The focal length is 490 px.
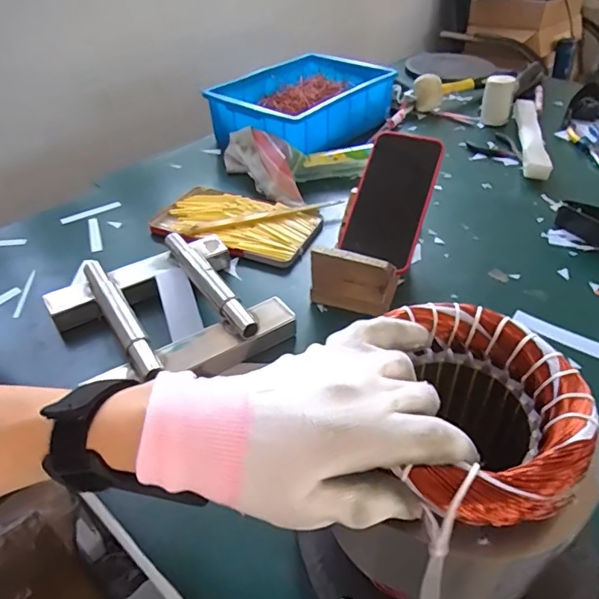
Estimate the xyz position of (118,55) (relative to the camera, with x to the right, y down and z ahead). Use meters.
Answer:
(-0.480, -0.646, 1.305)

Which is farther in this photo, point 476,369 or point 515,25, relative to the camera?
point 515,25

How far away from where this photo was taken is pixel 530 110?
33.66 inches

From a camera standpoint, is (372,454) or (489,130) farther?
(489,130)

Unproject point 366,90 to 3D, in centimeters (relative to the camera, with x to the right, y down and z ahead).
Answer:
(11.0, -34.1, 80.5)

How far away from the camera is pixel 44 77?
1059 millimetres

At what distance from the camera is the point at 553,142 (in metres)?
0.831

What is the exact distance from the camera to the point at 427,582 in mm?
223

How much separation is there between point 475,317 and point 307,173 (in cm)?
47.3

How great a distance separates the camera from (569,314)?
50.3 centimetres

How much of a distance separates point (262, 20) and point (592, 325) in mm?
1386

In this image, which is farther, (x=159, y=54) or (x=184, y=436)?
(x=159, y=54)

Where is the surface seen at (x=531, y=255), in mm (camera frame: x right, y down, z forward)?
(275, -52, 584)

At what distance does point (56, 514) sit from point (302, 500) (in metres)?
0.614

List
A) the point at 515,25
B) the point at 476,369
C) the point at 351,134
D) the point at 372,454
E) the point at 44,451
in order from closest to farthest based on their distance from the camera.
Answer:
1. the point at 372,454
2. the point at 44,451
3. the point at 476,369
4. the point at 351,134
5. the point at 515,25

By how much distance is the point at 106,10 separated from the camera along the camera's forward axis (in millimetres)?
1146

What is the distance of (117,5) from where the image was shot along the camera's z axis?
1163 mm

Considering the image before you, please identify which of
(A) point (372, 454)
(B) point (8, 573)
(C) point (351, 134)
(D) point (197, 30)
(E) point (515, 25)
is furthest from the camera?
(E) point (515, 25)

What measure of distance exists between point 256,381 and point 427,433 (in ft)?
0.273

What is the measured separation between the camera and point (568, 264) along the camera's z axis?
569 millimetres

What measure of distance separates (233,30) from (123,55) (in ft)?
1.121

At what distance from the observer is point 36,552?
0.647 meters

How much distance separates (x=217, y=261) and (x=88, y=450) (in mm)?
345
